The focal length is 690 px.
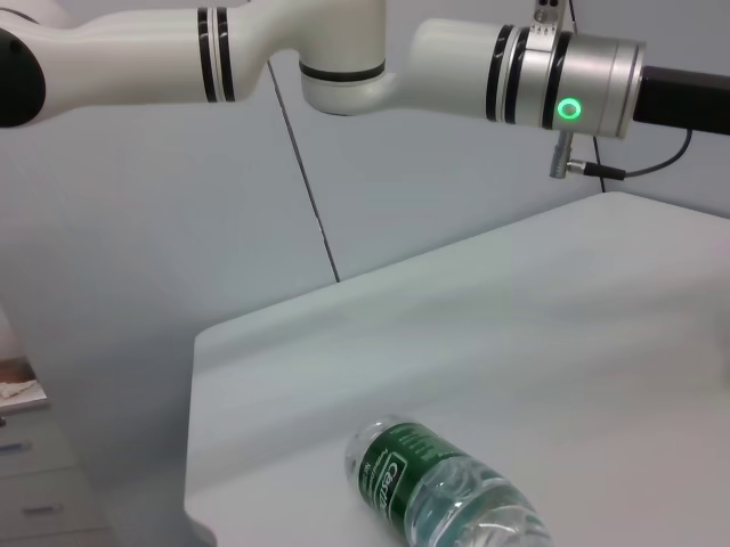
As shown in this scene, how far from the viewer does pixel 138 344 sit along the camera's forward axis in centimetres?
89.2

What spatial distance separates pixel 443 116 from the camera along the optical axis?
0.91 m

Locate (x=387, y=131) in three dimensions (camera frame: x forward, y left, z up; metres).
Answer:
(0.896, -0.019, 0.186)

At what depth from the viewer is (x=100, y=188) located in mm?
825

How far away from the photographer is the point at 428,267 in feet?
2.93

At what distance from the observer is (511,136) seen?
0.95 metres

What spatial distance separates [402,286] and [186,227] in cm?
27.8

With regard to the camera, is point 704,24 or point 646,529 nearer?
point 646,529

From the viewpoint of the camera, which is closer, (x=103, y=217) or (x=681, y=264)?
(x=681, y=264)

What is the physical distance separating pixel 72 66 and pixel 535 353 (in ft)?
1.37

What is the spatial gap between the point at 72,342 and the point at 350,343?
1.255 feet

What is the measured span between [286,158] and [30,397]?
108.7 centimetres

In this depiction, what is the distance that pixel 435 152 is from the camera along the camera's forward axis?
3.024 ft

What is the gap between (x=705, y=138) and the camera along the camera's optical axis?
30.27 inches

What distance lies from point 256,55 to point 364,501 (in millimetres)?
299

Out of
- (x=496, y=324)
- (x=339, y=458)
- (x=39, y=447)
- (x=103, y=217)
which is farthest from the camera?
(x=39, y=447)

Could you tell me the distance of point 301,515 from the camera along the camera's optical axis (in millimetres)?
474

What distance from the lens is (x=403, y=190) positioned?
92.4cm

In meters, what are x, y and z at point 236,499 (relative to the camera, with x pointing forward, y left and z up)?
(0.515, 0.101, -0.167)

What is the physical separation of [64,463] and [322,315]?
113.7cm

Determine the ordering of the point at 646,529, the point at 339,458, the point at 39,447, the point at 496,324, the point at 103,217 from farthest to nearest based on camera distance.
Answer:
the point at 39,447 > the point at 103,217 > the point at 496,324 > the point at 339,458 > the point at 646,529

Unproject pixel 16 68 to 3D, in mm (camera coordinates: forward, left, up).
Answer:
(376, 192, 111)

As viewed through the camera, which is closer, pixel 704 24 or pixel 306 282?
pixel 704 24
